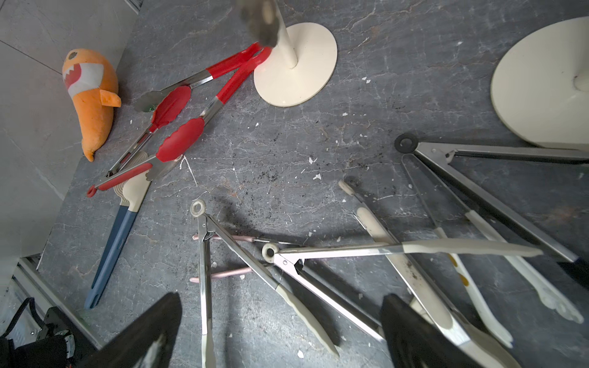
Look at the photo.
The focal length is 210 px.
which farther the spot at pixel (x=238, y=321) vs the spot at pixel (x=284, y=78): The spot at pixel (x=284, y=78).
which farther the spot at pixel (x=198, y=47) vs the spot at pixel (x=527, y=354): The spot at pixel (x=198, y=47).
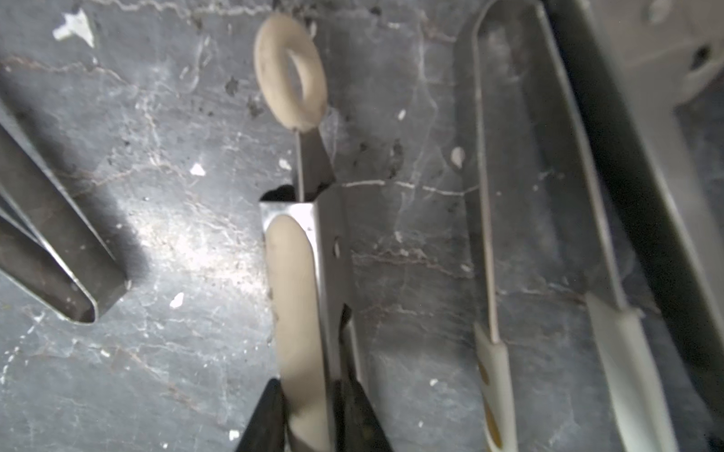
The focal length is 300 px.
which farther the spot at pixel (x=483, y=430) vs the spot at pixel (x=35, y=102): The spot at pixel (x=483, y=430).
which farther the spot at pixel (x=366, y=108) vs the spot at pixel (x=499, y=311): The spot at pixel (x=499, y=311).
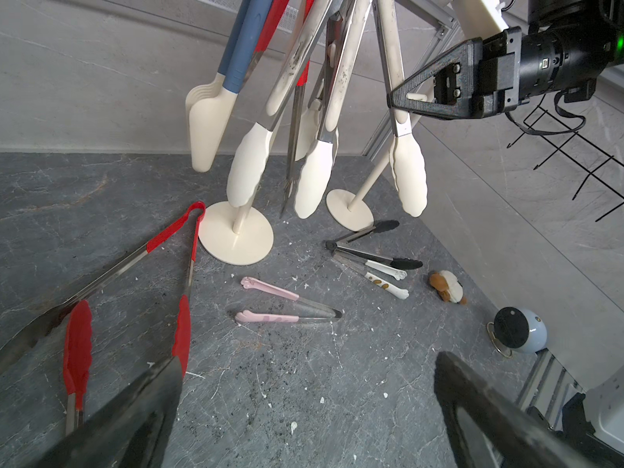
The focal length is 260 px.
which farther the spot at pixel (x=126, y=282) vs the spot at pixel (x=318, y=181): The spot at pixel (x=126, y=282).
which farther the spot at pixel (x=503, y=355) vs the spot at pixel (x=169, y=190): The spot at pixel (x=503, y=355).
